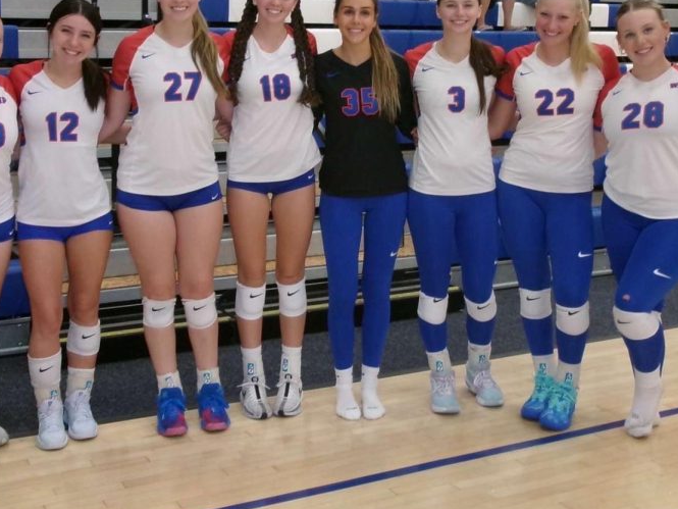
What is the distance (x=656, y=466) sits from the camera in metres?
2.90

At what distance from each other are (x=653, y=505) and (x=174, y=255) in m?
1.62

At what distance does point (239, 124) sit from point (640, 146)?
126 cm

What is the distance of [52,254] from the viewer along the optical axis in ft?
8.97

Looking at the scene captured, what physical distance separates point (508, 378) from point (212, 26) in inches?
131

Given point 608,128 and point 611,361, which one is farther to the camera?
point 611,361

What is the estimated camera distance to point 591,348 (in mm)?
3934

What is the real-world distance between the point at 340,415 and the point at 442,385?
37cm

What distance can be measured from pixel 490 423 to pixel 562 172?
0.90 m

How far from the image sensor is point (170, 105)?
277cm

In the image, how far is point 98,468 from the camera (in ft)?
9.17

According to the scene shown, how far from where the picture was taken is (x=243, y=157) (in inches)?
114

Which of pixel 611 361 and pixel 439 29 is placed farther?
pixel 439 29

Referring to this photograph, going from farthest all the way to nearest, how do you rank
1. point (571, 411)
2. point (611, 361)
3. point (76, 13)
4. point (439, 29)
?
point (439, 29), point (611, 361), point (571, 411), point (76, 13)

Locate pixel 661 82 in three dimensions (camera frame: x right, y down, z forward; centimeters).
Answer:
(100, -54, 282)

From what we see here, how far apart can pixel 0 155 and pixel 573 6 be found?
1826 mm

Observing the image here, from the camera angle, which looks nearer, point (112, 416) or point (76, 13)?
point (76, 13)

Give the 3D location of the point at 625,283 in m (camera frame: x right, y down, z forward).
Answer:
(0.90, 0.09, 2.90)

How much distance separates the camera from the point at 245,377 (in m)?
3.20

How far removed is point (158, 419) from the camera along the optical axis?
9.96 feet

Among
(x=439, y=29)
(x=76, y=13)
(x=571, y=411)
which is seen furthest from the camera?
(x=439, y=29)

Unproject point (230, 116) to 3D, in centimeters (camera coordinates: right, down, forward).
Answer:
(-36, -45, 294)

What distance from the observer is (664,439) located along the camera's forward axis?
3.10 metres
